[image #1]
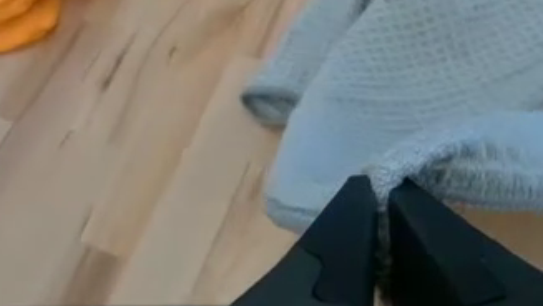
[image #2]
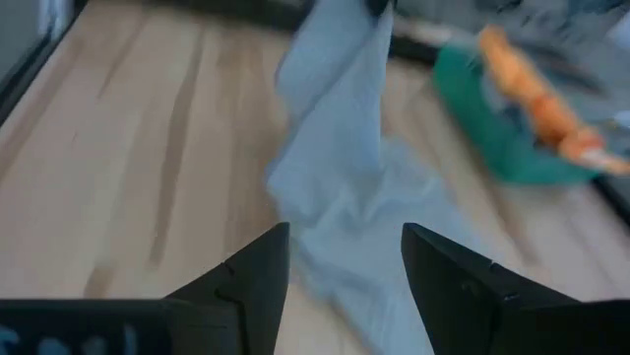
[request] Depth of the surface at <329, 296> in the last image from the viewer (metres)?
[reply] 0.257 m
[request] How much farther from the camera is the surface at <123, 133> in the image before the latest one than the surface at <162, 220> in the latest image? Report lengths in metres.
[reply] 0.110 m
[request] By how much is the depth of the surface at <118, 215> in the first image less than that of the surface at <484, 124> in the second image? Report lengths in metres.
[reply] 0.092 m
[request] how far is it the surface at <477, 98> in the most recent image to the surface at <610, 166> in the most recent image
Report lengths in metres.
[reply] 0.171 m
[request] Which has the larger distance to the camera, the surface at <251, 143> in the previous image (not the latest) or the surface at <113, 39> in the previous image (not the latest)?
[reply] the surface at <113, 39> in the previous image (not the latest)
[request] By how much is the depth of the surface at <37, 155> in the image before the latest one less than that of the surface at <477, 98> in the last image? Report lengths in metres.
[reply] 0.067 m
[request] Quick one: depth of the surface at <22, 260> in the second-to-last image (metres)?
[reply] 0.344 m
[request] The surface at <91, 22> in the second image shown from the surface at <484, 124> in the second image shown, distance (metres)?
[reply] 0.513 m
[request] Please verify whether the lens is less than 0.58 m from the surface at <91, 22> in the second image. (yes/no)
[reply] yes
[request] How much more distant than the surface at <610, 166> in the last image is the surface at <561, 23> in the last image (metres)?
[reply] 3.610 m
